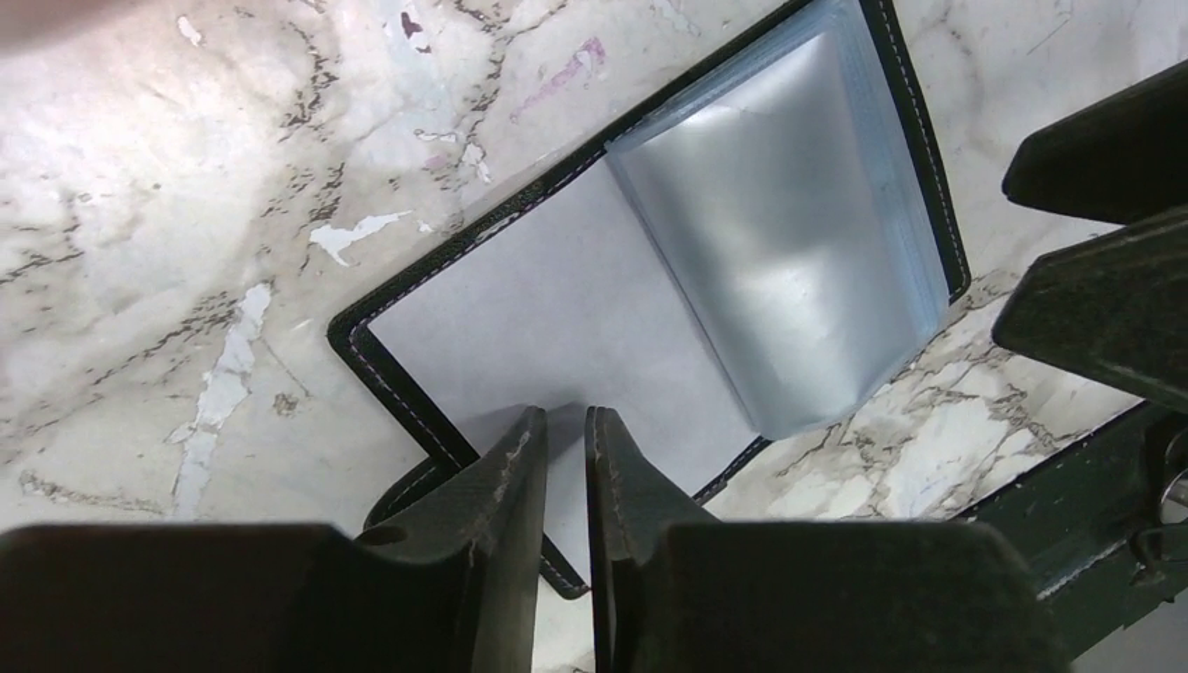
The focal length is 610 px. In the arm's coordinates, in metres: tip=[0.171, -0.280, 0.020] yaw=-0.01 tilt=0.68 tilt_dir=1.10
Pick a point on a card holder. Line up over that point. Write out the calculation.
Card holder: at (710, 279)
Where the gripper would land: (560, 408)
Offset right in the picture ~ 0.037 m
Offset up in the picture ~ 0.032 m
Picture right, in the arm's axes = (cos(yaw), sin(yaw)) = (cos(-0.01), sin(-0.01)) = (1.000, -0.010)
Picture up, in the arm's axes = (-sin(yaw), cos(yaw)) = (0.010, 1.000)
Move = offset right * picture right + offset up * picture up = 0.037 * (1.000, -0.010) + 0.032 * (0.010, 1.000) = (0.037, 0.032) m
New position = tip + move = (0.171, -0.280) + (0.037, 0.032) = (0.208, -0.248) m
Length of the move = sqrt(0.037**2 + 0.032**2) = 0.049 m
Lined up before moving (within 0.02 m)? 0.049 >= 0.02, so no
